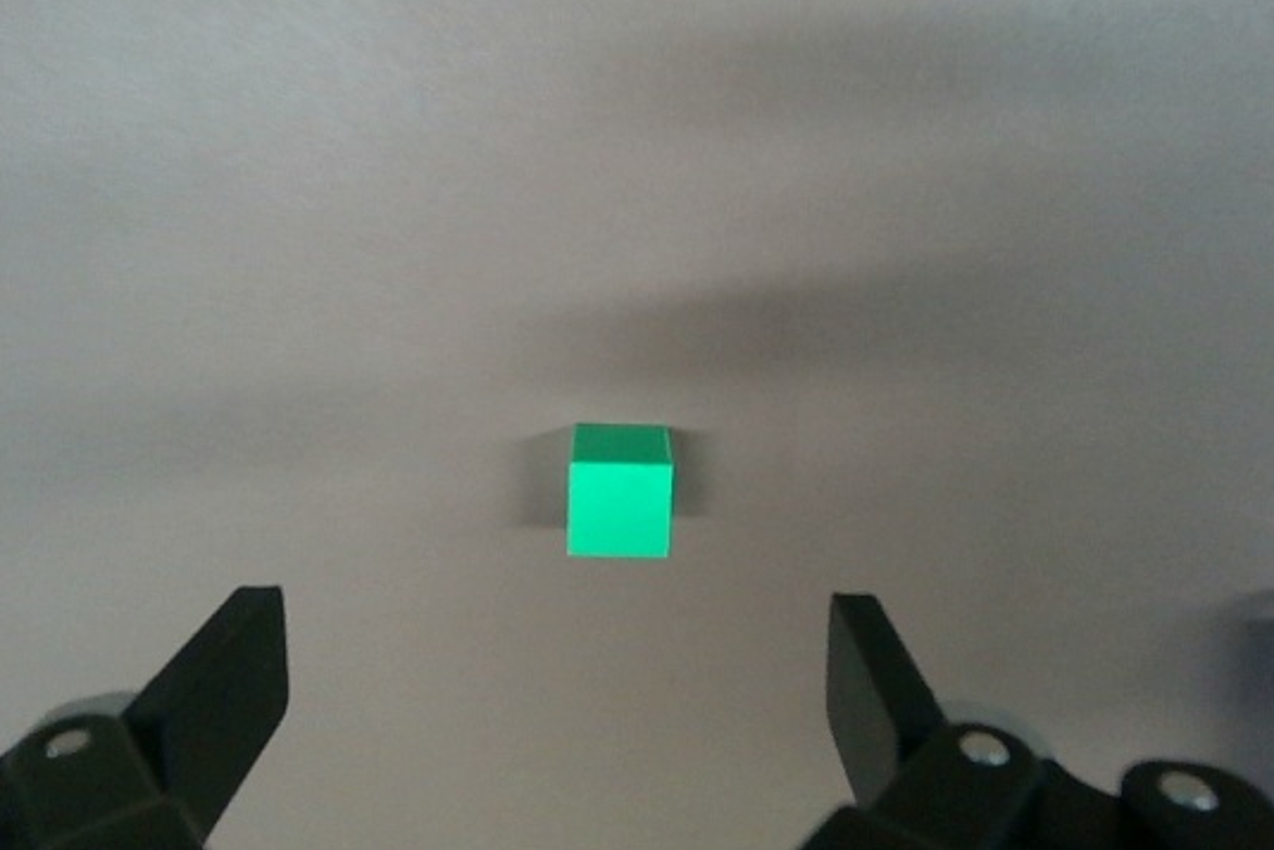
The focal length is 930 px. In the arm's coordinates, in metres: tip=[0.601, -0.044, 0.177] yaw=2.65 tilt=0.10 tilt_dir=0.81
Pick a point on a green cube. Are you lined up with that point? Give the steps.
Green cube: pixel (622, 463)
Spot straight below the gripper: (601, 384)
Error right in the image ≈ 0.008 m
Error up in the image ≈ -0.019 m
Image right, in the arm's axes = (cos(yaw), sin(yaw)) = (cos(2.65), sin(2.65)) = (-0.882, 0.472)
Image up, in the arm's axes = (-sin(yaw), cos(yaw)) = (-0.472, -0.882)
Move = error right × image right + error up × image up = 0.008 × (-0.882, 0.472) + (-0.019) × (-0.472, -0.882) = (0.002, 0.021) m
Goal = tip + move = (0.601, -0.044) + (0.002, 0.021) = (0.603, -0.023) m
Distance to move = √(0.002² + 0.021²) = 0.021 m
Lined up (within 0.02 m)? 0.021 ≥ 0.02, so no
